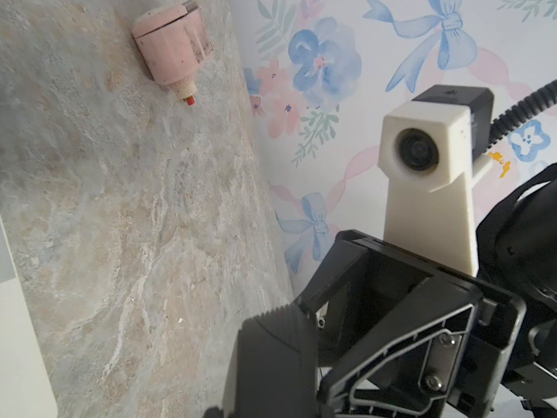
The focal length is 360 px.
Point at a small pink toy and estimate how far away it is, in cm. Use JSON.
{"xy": [169, 31], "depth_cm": 37.4}
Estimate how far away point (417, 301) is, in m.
0.157
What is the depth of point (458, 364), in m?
0.164
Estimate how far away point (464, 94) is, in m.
0.158
